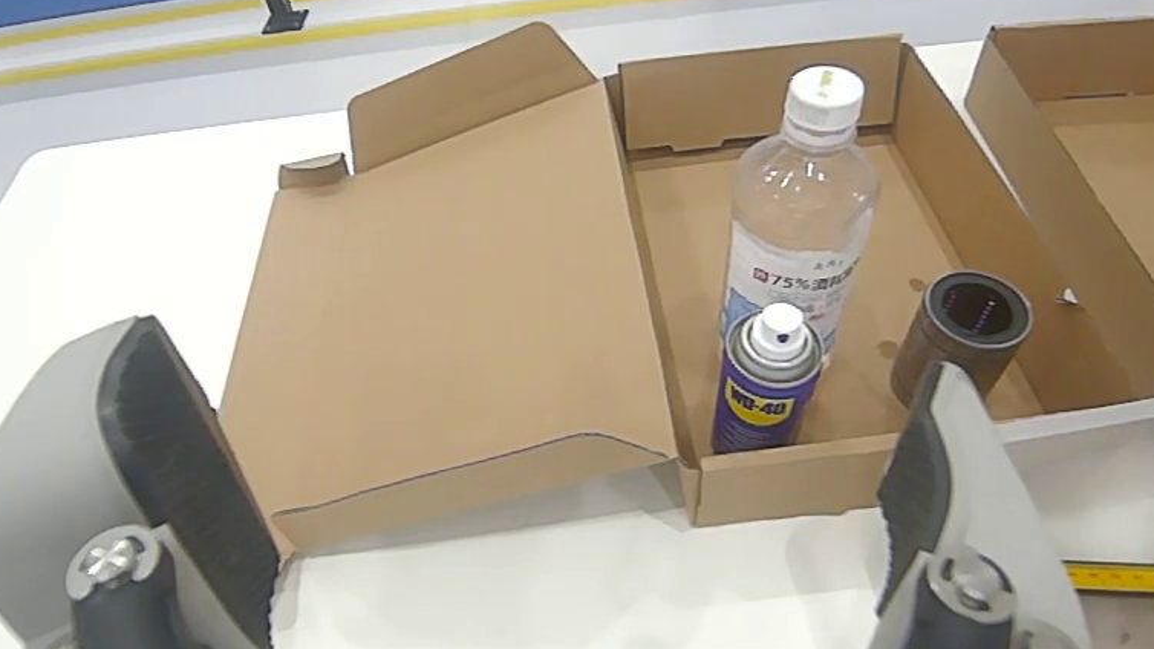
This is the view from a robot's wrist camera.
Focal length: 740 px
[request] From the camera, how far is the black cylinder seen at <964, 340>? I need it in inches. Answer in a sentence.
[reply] The distance between the lens and the black cylinder seen at <964, 340> is 13.7 inches.
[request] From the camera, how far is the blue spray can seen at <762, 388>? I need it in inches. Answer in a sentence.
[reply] The distance between the lens and the blue spray can seen at <762, 388> is 12.7 inches.
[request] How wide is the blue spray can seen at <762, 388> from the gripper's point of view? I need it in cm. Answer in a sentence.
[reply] The width of the blue spray can seen at <762, 388> is 4.3 centimeters.
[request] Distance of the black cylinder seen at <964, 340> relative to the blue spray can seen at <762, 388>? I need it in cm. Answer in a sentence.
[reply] The distance separating the blue spray can seen at <762, 388> and the black cylinder seen at <964, 340> is roughly 11.0 centimeters.
